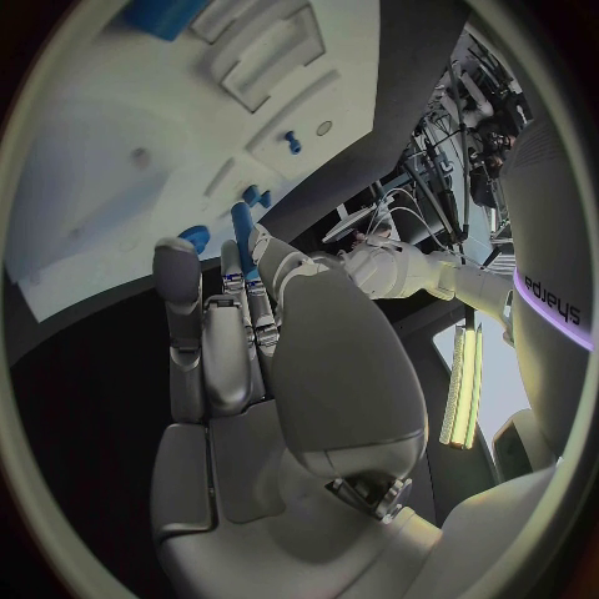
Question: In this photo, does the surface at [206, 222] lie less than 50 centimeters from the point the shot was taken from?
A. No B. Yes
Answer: B.

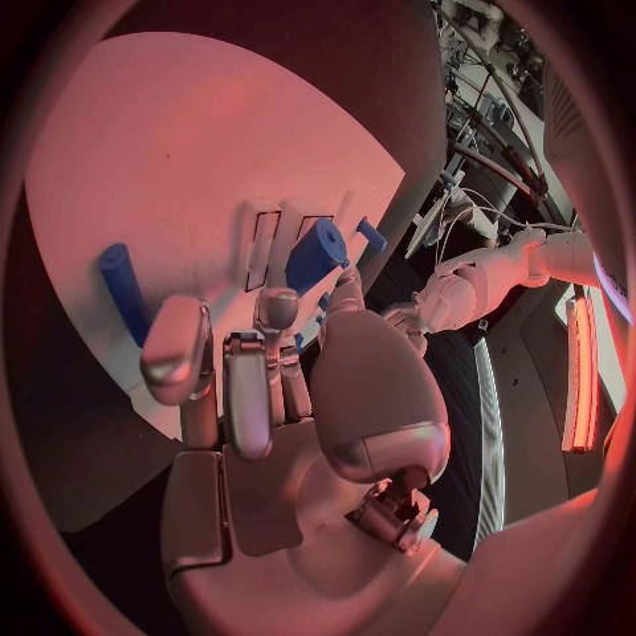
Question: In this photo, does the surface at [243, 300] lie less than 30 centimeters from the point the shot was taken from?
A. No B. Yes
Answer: B.

